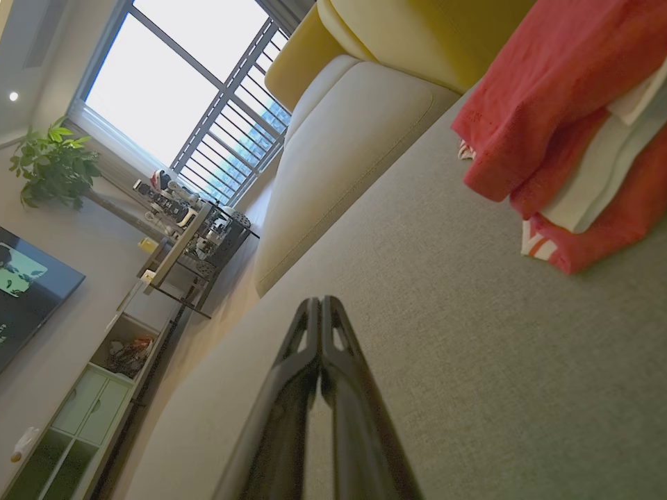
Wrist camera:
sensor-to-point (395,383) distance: 0.20 m
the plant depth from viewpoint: 2.79 m
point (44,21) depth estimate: 2.53 m
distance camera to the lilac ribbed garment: lilac ribbed garment not found
